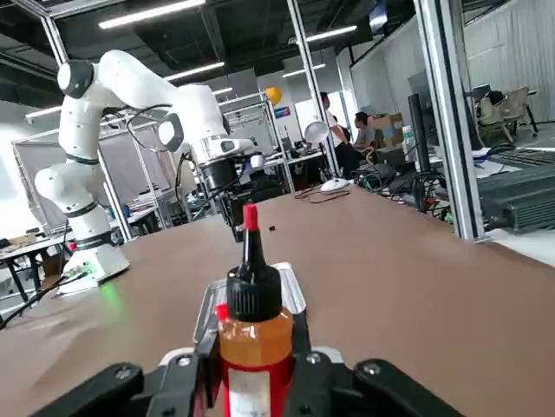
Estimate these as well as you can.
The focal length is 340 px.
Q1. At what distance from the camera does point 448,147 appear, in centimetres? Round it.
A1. approximately 62 centimetres

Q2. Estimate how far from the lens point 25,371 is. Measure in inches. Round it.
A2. approximately 25 inches

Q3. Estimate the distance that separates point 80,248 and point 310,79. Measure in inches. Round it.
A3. approximately 50 inches

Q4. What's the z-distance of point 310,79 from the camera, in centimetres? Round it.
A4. approximately 168 centimetres

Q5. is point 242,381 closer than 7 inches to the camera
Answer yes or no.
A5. yes

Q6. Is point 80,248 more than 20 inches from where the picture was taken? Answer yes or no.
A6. yes

